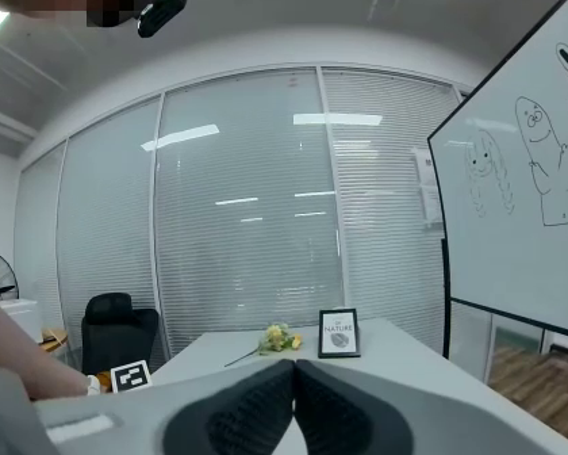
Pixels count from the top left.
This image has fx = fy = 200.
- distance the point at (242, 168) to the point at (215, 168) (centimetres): 16.7
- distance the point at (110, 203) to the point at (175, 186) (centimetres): 55.8
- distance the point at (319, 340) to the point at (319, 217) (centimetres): 64.3
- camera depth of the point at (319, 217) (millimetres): 1111
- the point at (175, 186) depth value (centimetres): 119.7
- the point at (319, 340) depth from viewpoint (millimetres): 694
